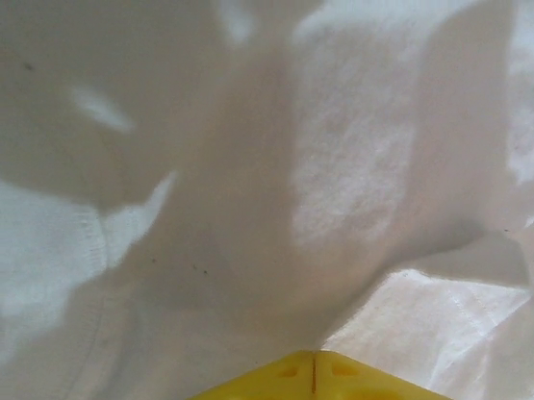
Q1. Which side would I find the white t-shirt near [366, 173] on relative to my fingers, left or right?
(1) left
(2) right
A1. 2

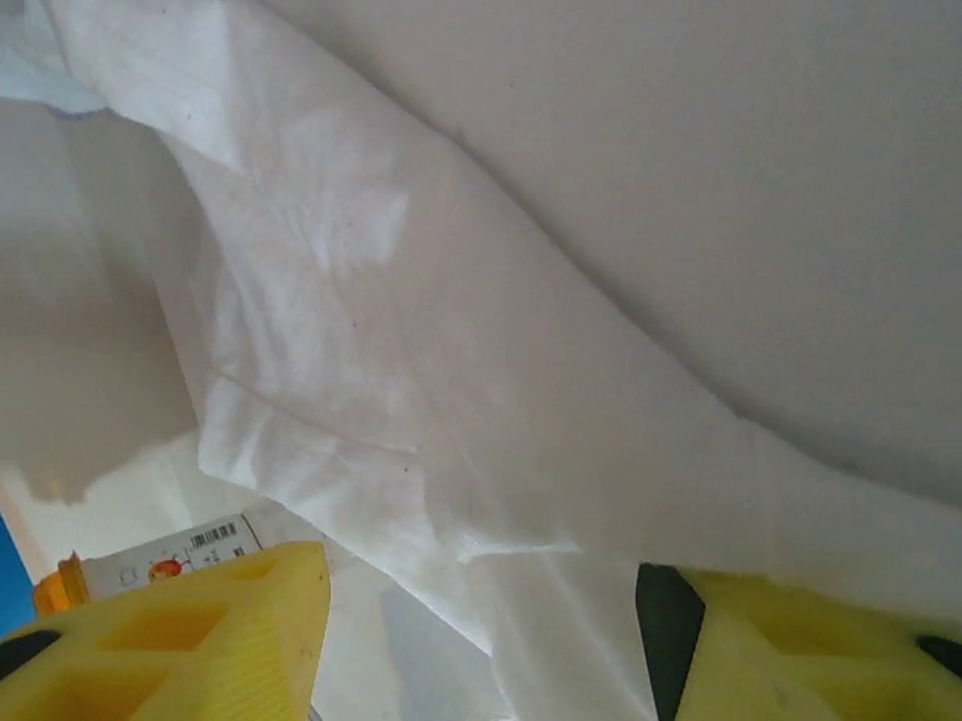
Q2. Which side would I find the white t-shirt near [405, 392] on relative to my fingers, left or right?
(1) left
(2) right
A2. 1

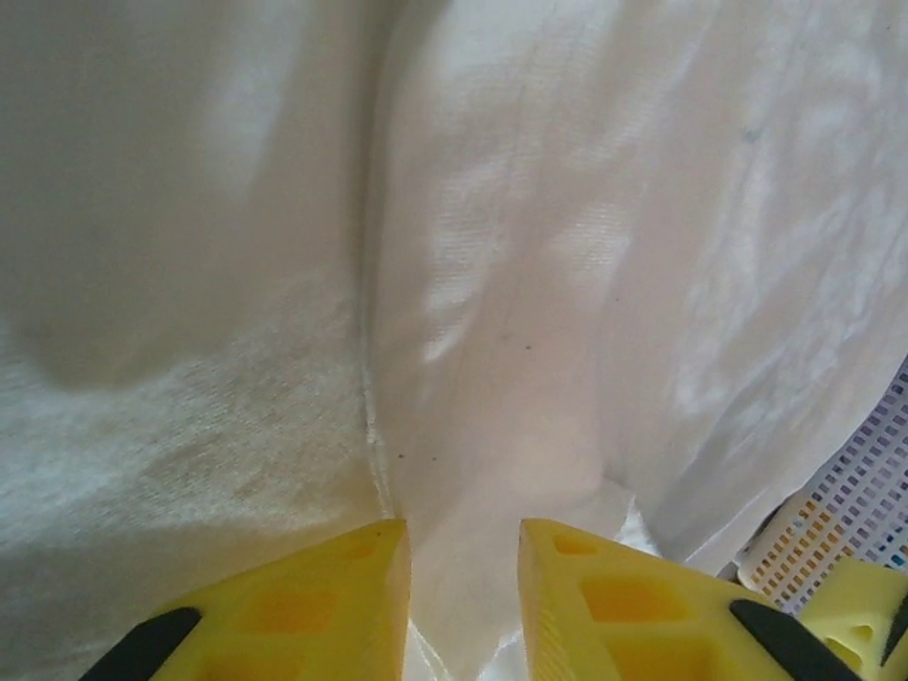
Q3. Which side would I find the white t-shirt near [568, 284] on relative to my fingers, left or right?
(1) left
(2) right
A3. 2

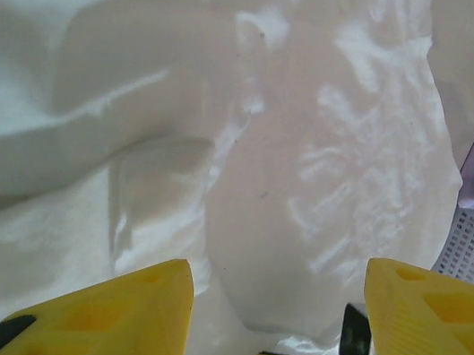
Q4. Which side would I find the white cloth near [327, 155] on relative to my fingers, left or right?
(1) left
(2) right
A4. 2

